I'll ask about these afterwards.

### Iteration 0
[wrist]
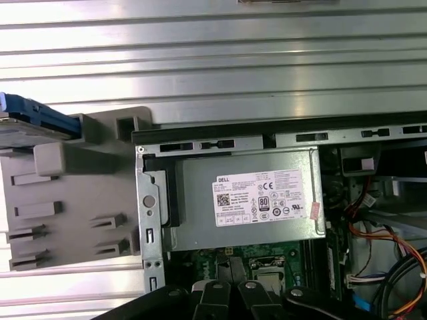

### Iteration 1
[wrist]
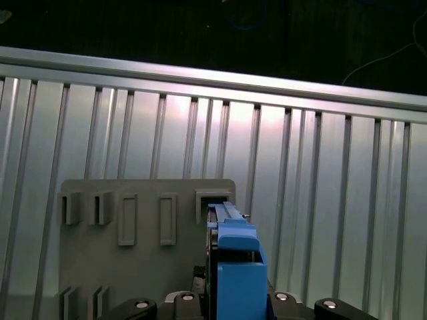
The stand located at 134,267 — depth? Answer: Depth: 307 millimeters.
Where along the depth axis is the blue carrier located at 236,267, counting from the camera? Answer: Depth: 106 millimeters.
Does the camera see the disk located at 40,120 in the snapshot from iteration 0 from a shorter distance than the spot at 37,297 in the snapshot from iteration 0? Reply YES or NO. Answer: YES
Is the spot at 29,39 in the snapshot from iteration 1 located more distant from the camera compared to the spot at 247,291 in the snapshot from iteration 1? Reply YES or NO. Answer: YES
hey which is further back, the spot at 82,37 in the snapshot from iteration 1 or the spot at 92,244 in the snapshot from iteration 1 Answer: It would be the spot at 82,37 in the snapshot from iteration 1.
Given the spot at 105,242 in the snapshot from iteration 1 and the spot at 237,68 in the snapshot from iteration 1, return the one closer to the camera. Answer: The spot at 105,242 in the snapshot from iteration 1 is the nearer one.
